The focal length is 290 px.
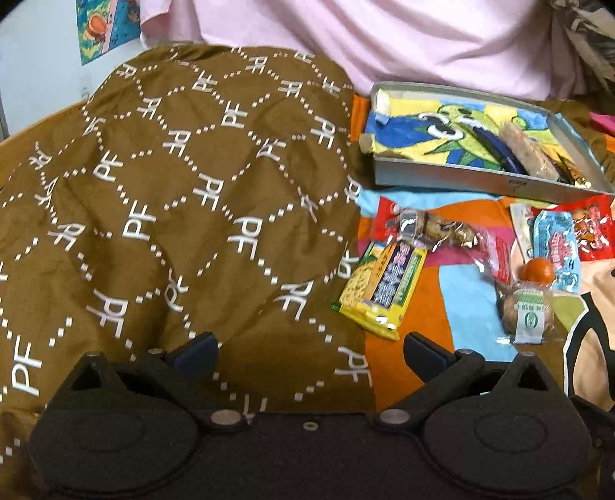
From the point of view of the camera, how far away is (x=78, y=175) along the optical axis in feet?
0.60

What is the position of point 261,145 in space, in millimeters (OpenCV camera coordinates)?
(-49, -121, 270)

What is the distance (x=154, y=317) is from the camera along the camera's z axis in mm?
173

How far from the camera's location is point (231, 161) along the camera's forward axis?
26.6cm

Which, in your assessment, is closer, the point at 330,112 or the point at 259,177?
the point at 259,177

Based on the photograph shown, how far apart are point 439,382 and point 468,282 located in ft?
0.63

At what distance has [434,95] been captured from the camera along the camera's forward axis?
0.41m

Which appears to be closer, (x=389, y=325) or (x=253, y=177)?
(x=389, y=325)

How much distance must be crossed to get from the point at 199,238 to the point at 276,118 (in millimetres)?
154

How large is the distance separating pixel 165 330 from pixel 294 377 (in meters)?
0.10

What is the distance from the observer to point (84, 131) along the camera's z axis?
208 millimetres

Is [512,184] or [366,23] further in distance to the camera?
[366,23]

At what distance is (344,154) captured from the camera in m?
0.29

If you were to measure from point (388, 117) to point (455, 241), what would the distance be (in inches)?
9.24

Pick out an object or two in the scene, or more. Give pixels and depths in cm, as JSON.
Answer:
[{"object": "biscuit pack", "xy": [529, 314], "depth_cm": 18.7}, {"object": "grey tray", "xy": [454, 185], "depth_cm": 28.1}, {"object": "brown patterned blanket", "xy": [173, 200], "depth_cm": 23.1}, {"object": "yellow bar pack", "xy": [381, 287], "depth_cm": 21.9}]

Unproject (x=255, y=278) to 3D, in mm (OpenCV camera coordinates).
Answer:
(-42, 10, 213)

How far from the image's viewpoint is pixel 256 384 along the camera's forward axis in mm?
153

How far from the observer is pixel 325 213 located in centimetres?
27.3
